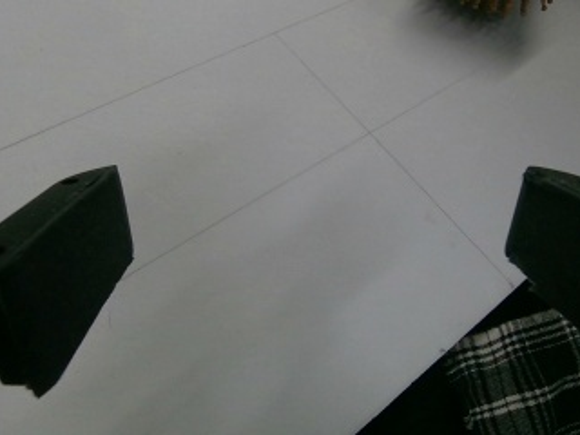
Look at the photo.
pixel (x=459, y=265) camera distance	189 mm
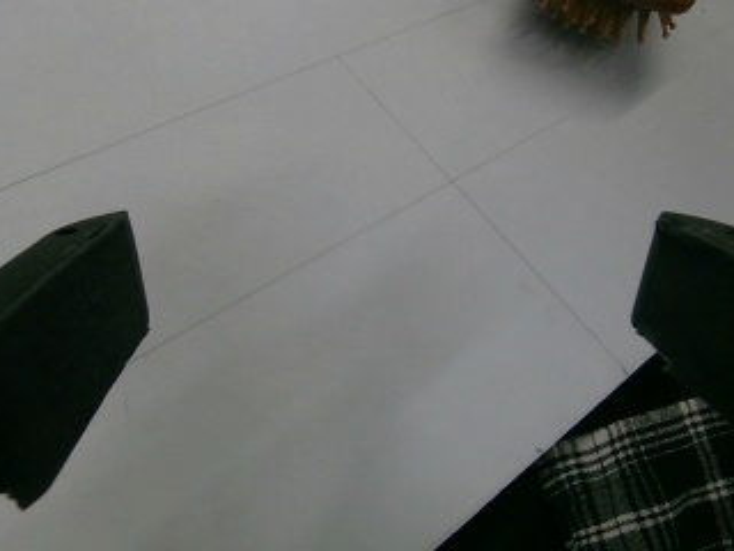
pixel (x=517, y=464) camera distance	172 mm
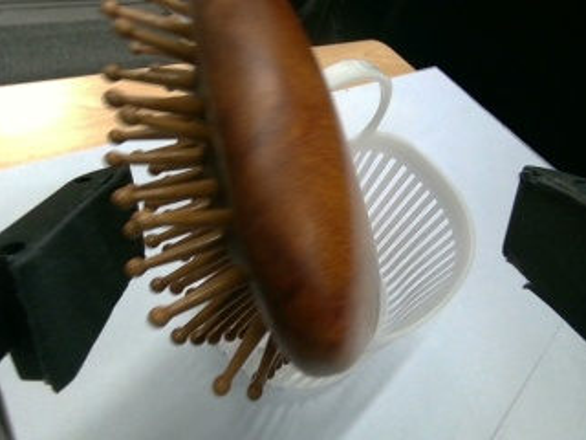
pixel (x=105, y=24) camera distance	1425 mm
